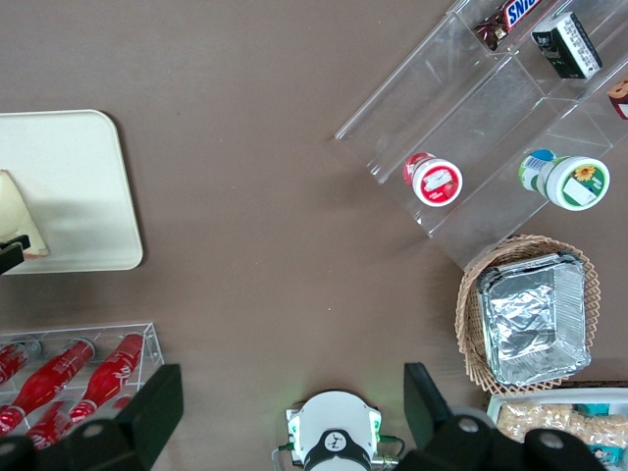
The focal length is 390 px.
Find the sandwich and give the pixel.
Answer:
[20,222]

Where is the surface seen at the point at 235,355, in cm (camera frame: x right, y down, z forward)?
(-15.6, 22.7, 71.7)

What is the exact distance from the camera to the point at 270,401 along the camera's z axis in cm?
75.4

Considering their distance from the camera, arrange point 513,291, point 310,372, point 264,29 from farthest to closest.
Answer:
1. point 310,372
2. point 513,291
3. point 264,29

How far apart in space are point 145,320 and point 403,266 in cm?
46.2

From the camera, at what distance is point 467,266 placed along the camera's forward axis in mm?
615

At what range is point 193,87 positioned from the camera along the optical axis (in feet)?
1.847

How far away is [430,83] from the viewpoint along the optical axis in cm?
56.4

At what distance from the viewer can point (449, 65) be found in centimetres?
55.6

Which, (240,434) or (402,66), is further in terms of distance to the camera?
(240,434)

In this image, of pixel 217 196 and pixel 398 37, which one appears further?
pixel 217 196

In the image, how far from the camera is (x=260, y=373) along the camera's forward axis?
0.731 metres

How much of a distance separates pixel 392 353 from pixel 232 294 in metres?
0.313

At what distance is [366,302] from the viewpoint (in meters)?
0.684

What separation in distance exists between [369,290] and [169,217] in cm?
35.5

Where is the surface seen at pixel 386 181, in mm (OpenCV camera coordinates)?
(103, -81, 609)

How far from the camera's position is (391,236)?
64.2cm

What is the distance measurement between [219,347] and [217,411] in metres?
0.147

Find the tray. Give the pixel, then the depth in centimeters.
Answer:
[78, 176], 60.2 centimeters
